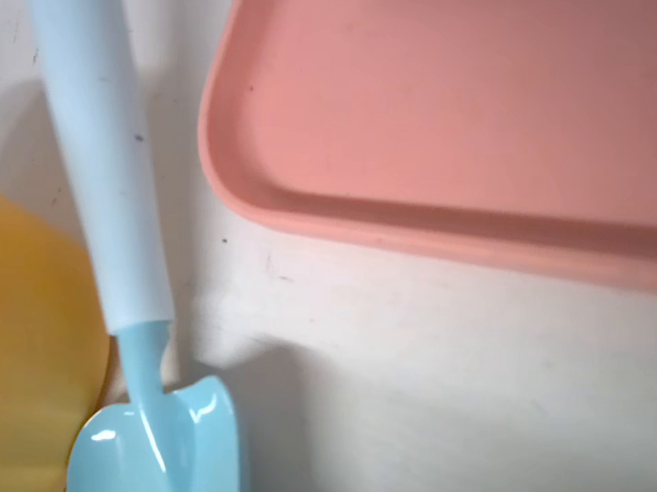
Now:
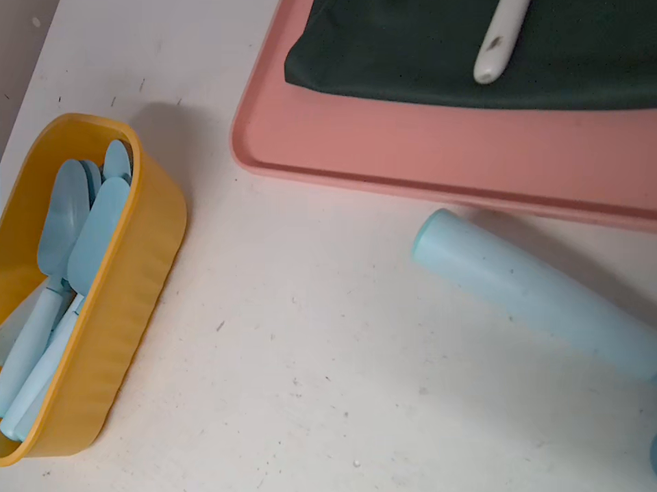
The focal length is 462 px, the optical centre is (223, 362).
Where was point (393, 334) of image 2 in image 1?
out of view
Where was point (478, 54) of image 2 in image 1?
out of view
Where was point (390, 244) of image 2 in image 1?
out of view
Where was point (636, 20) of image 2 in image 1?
out of view
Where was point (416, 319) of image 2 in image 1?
out of view
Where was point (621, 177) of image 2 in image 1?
out of view
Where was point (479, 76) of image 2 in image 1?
out of view
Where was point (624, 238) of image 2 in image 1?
out of view
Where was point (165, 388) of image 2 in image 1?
out of view
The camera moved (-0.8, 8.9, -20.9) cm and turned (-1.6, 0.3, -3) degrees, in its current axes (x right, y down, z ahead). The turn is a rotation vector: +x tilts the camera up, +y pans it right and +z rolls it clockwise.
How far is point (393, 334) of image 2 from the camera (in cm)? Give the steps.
In image 1: out of view, so can't triangulate
Estimated depth ≈ 24.3 cm
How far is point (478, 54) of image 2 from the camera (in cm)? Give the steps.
In image 1: out of view, so can't triangulate
Estimated depth ≈ 23.0 cm
